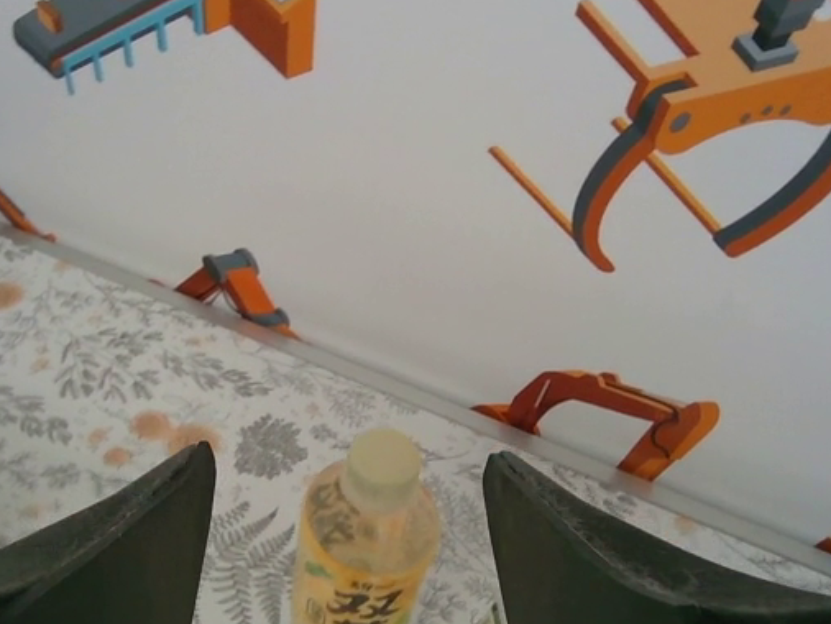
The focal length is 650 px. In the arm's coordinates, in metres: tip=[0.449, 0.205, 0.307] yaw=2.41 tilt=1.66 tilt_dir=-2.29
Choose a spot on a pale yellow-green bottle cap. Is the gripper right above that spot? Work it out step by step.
Pale yellow-green bottle cap: pixel (383, 460)
Where the gripper would land: below the image
Error right in the image ≈ 0.019 m
Error up in the image ≈ 0.064 m
Image right, in the arm's axes = (cos(yaw), sin(yaw)) = (cos(2.41), sin(2.41)) = (-0.744, 0.668)
Image up, in the arm's axes = (-sin(yaw), cos(yaw)) = (-0.668, -0.744)
Move = error right × image right + error up × image up = 0.019 × (-0.744, 0.668) + 0.064 × (-0.668, -0.744) = (-0.057, -0.035) m
New position = tip + move = (0.449, 0.205) + (-0.057, -0.035) = (0.392, 0.170) m
Length of the move = √((-0.057)² + (-0.035)²) = 0.067 m
Lined up (within 0.02 m)? 0.067 ≥ 0.02, so no
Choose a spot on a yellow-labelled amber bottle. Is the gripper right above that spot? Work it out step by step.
Yellow-labelled amber bottle: pixel (370, 529)
Where the gripper would land: below the image
Error right in the image ≈ 0.017 m
Error up in the image ≈ 0.051 m
Image right, in the arm's axes = (cos(yaw), sin(yaw)) = (cos(2.41), sin(2.41)) = (-0.744, 0.668)
Image up, in the arm's axes = (-sin(yaw), cos(yaw)) = (-0.668, -0.744)
Move = error right × image right + error up × image up = 0.017 × (-0.744, 0.668) + 0.051 × (-0.668, -0.744) = (-0.047, -0.027) m
New position = tip + move = (0.449, 0.205) + (-0.047, -0.027) = (0.402, 0.178) m
Length of the move = √((-0.047)² + (-0.027)²) = 0.054 m
Lined up (within 0.02 m)? 0.054 ≥ 0.02, so no
